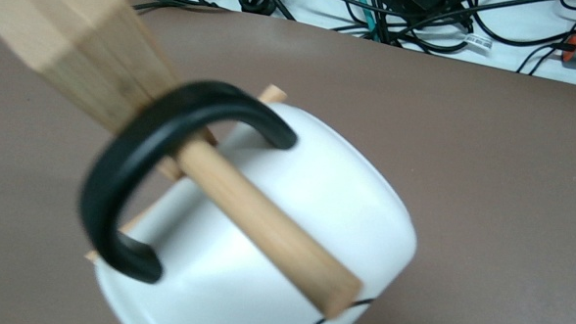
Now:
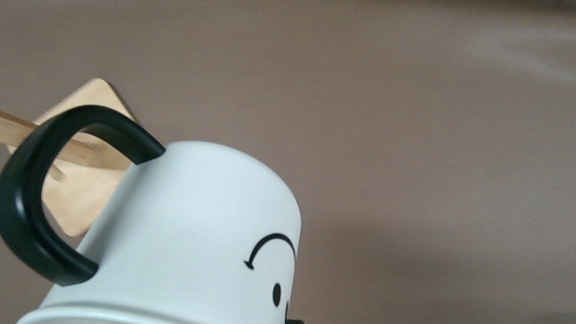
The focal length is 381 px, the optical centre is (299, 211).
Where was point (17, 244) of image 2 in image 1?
on the gripper
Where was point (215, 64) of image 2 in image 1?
[435, 156]
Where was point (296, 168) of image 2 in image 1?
[526, 305]
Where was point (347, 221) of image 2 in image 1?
out of view
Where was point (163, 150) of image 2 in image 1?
moved
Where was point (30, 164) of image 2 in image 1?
on the gripper
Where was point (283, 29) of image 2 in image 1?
[522, 132]
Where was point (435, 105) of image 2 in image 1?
out of view
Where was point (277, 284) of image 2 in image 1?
moved
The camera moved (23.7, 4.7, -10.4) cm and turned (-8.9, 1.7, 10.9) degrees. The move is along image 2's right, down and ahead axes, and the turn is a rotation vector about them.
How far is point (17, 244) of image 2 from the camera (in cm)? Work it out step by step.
In image 1: it moves with the camera, so can't triangulate
Depth ≈ 9.6 cm
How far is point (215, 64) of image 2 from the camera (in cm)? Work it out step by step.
In image 1: (435, 156)
Lens distortion: small
With the camera's turn undone = (435, 156) rotated by (8.9, -1.7, -10.9) degrees = (409, 70)
Shift in x = 409 - 215 = 194 px
Pixels from centre = 409 - 299 = 110 px
Depth = (focal length · move right - pixels from centre · move ahead) / shift = (381 · 23.7 - 110 · (-10.4)) / 194 = (9029.7 - (-1144)) / 194 = 10173.7 / 194 = 52.4 cm
